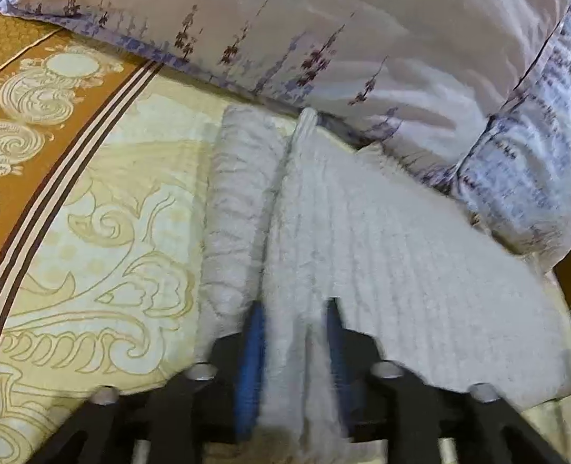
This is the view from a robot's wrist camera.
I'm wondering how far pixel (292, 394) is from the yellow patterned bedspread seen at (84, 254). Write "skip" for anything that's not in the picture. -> ~10.0 centimetres
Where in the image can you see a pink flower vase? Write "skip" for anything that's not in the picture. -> skip
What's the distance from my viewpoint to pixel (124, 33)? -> Estimated at 20.1 centimetres.
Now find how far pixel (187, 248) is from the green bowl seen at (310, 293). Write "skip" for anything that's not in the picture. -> skip
